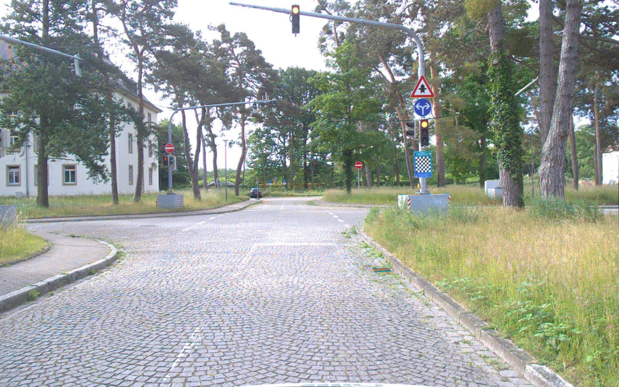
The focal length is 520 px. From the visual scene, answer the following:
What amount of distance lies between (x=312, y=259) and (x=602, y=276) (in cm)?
637

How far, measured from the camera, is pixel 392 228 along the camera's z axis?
44.7ft

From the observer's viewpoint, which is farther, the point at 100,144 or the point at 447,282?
the point at 100,144

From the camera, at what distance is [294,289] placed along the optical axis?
7.71 m

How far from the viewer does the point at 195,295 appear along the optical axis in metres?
7.25

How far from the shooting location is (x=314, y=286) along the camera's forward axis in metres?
7.93

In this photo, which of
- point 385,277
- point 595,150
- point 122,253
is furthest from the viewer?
point 595,150

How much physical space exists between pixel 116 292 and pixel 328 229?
35.2ft

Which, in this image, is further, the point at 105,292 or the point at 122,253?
the point at 122,253

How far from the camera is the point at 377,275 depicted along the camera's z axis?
922cm

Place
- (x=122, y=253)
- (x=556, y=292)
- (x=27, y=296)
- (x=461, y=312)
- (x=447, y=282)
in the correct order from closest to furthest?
(x=556, y=292)
(x=461, y=312)
(x=447, y=282)
(x=27, y=296)
(x=122, y=253)

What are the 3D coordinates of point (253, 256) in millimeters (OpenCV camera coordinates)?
(-1310, 1370, 11242)

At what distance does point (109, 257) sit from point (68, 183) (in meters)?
49.9

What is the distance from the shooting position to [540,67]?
17932mm

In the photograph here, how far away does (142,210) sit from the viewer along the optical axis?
32039mm

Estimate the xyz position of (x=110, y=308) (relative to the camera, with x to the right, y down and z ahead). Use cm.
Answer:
(-263, 145, 672)

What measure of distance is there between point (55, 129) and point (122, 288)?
2390cm

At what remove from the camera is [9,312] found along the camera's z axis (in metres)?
7.12

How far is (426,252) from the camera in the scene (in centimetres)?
961

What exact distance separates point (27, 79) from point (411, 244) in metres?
27.2

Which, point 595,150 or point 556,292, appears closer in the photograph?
point 556,292

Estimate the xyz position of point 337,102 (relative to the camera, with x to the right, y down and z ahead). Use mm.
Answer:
(1937, -7161, 44544)

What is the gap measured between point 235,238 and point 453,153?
1381 inches
